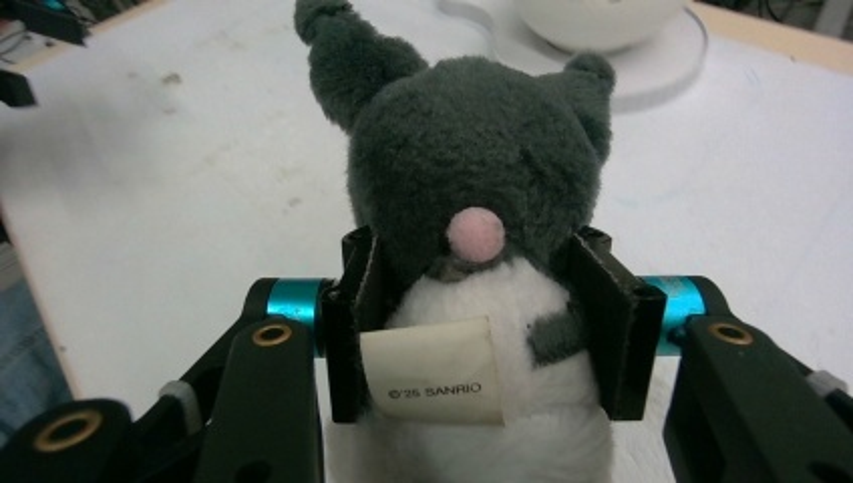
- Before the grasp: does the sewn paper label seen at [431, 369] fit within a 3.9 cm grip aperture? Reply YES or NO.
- YES.
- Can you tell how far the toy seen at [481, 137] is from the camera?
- ~7.9 cm.
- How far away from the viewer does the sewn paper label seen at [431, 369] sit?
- ~6.9 cm.
